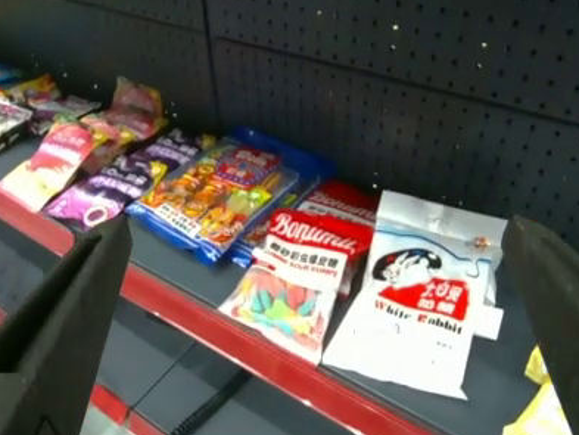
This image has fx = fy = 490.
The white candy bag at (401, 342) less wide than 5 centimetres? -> No.
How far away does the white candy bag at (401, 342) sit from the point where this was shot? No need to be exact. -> The white candy bag at (401, 342) sits about 49 centimetres away.
